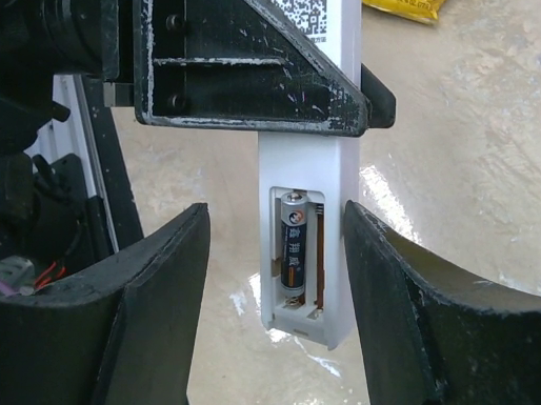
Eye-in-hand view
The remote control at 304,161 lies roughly 2.1 cm from the fingertips.
